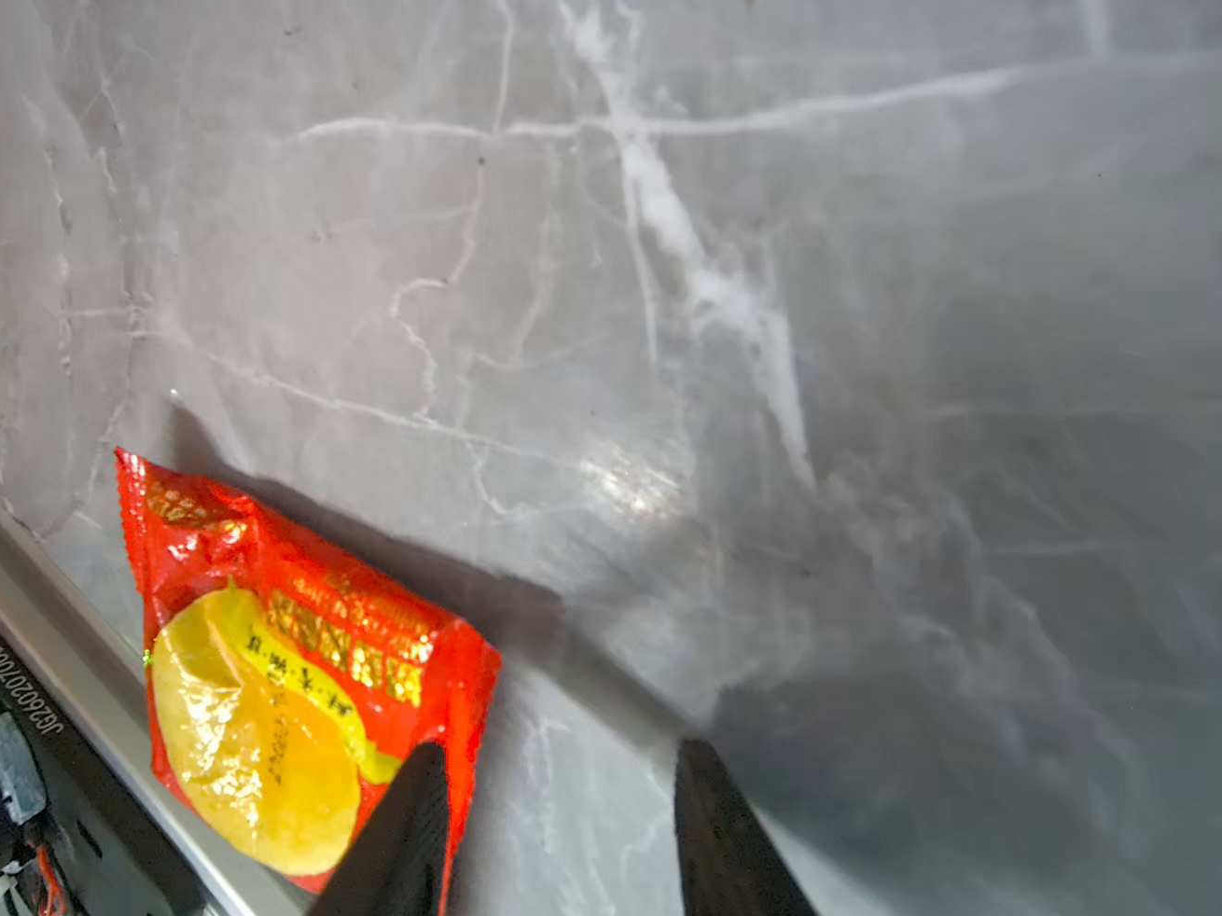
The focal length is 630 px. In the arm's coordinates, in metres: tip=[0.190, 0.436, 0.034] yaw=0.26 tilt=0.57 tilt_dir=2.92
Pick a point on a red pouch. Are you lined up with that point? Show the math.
Red pouch: at (284, 677)
Going straight down, the gripper lands at: (599, 709)
Gap right in the picture ≈ -0.062 m
Gap up in the picture ≈ -0.005 m, after correcting for the viewing angle (in raw pixels, the point is above the landing spot)
Picture right, in the arm's axes = (cos(yaw), sin(yaw)) = (cos(0.26), sin(0.26)) = (0.966, 0.257)
Picture up, in the arm's axes = (-sin(yaw), cos(yaw)) = (-0.257, 0.966)
Move = gap right × picture right + gap up × picture up = -0.062 × (0.966, 0.257) + (-0.005) × (-0.257, 0.966) = (-0.059, -0.021) m
Target = tip + move = (0.190, 0.436) + (-0.059, -0.021) = (0.131, 0.415) m
Distance to move = √((-0.059)² + (-0.021)²) = 0.063 m
Lined up (within 0.02 m)? 0.063 ≥ 0.02, so no
